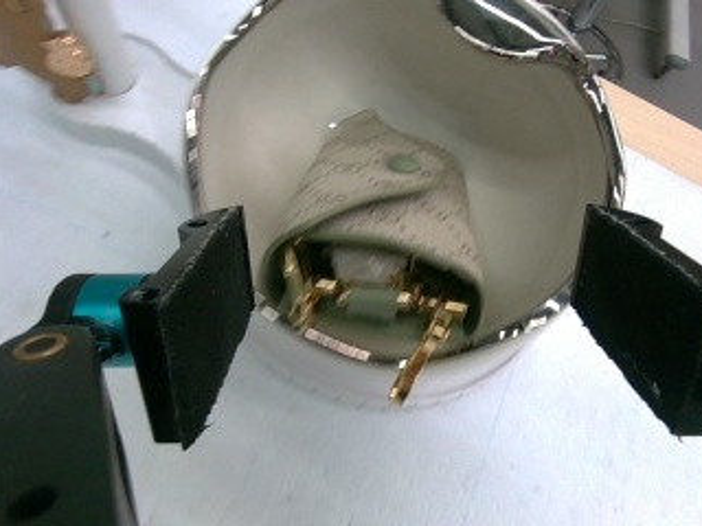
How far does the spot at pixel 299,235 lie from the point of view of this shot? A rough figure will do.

~152mm

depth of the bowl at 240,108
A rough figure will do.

~152mm

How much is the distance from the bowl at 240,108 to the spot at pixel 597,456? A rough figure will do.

~201mm

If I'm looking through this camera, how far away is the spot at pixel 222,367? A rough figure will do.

~91mm

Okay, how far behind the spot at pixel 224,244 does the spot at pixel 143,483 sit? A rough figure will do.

~79mm

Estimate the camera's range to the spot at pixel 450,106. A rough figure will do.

~164mm

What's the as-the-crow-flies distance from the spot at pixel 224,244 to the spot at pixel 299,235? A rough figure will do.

~61mm

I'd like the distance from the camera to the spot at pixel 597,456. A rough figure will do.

~201mm

